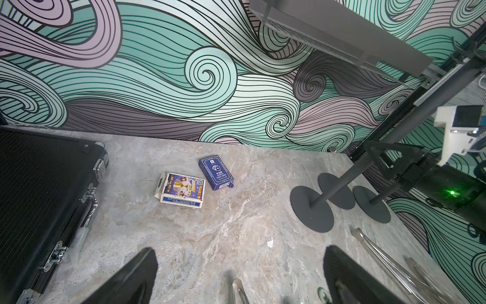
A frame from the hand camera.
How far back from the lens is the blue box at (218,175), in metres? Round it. 0.45 metres
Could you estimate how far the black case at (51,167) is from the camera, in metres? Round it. 0.29 metres
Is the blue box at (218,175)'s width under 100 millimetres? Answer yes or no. yes
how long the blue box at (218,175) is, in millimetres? 92 millimetres
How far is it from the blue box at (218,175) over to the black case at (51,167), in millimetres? 315 millimetres
